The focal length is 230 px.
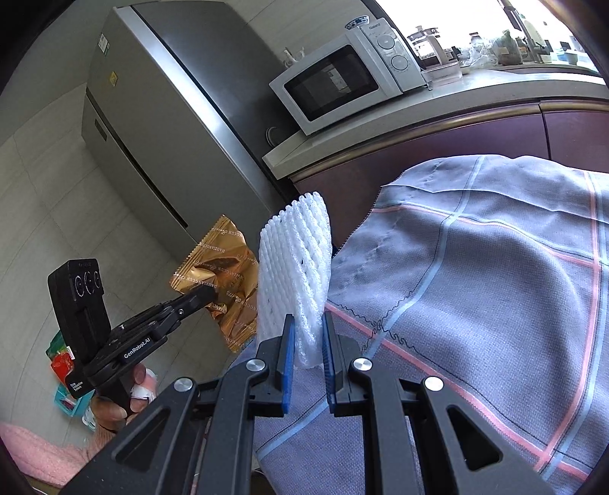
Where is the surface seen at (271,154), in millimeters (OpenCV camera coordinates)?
(-106, -327, 642)

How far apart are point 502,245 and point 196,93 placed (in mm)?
750

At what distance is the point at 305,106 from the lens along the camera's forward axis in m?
0.65

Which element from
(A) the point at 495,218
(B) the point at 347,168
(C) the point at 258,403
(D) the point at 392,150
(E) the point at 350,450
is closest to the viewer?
(C) the point at 258,403

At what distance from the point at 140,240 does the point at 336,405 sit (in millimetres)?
1493

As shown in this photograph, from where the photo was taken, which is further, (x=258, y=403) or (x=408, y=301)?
(x=408, y=301)

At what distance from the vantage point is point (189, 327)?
1.35m

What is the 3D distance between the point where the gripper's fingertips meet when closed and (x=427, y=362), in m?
0.09

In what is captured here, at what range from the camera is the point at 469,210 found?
0.19 metres

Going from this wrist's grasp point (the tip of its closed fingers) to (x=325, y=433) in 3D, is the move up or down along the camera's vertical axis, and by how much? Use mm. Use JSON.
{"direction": "down", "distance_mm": 87}

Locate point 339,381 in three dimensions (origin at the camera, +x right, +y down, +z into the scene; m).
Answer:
(0.011, 0.039, 0.070)

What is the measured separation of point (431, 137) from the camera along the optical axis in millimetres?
397

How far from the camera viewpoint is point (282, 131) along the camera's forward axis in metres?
0.73

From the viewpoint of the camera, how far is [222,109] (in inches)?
21.51

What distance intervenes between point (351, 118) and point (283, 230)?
2.104ft

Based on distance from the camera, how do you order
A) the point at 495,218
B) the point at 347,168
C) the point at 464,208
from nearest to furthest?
the point at 495,218 < the point at 464,208 < the point at 347,168

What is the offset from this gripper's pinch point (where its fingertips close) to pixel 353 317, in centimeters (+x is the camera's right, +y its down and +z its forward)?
(4.0, 1.0, 6.9)

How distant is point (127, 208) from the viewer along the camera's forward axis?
42.54 inches

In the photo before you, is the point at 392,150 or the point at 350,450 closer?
the point at 350,450

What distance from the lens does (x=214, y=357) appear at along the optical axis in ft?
4.78

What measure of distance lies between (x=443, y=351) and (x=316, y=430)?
107 mm

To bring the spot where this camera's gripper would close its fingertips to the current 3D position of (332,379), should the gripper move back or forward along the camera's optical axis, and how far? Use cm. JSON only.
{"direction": "back", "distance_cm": 5.8}

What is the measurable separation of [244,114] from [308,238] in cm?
68.4

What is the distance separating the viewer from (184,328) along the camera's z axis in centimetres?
132.7

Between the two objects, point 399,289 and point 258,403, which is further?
point 399,289

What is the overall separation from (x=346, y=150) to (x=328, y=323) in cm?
52.2

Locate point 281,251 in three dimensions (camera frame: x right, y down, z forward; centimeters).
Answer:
(-1.7, -0.8, 15.4)
